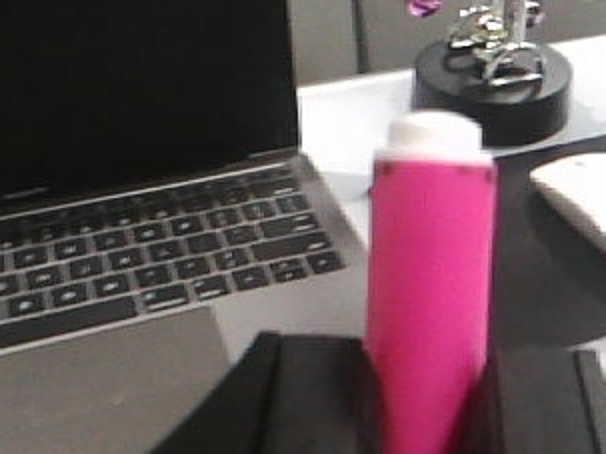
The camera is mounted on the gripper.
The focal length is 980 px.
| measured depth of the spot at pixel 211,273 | 490 mm |
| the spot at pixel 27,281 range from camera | 491 mm |
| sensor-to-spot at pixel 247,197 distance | 543 mm |
